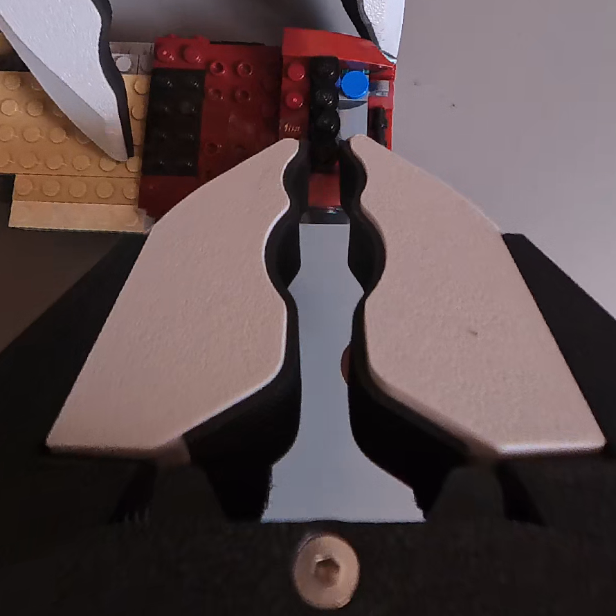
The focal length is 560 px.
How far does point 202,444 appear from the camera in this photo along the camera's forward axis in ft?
0.232

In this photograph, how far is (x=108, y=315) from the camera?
3.28 inches

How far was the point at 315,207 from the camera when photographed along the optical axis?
0.150 meters

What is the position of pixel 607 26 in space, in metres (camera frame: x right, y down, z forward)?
(0.103, -0.095, 0.170)

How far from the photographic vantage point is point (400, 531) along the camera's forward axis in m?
0.059

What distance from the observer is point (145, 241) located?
0.312ft

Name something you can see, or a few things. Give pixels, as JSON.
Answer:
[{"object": "brick model", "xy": [66, 127]}]

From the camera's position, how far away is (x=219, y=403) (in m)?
0.073

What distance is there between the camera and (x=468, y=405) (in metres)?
0.072

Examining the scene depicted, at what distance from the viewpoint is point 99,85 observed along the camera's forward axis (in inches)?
5.30

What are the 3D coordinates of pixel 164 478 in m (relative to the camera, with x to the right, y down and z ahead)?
(-0.015, 0.017, 0.067)

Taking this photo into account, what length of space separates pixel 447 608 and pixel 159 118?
0.462 ft
